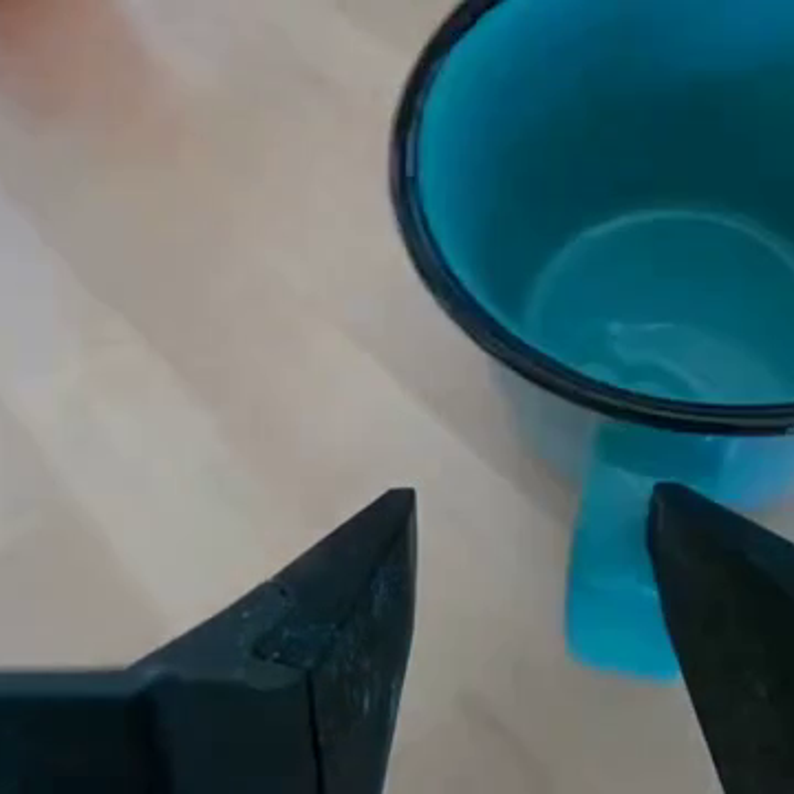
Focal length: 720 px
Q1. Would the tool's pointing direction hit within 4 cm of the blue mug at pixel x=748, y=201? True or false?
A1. false

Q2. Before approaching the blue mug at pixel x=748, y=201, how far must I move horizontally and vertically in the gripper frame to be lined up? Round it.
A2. right by 6 cm; up by 4 cm

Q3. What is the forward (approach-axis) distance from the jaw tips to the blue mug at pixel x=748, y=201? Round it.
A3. 10 cm

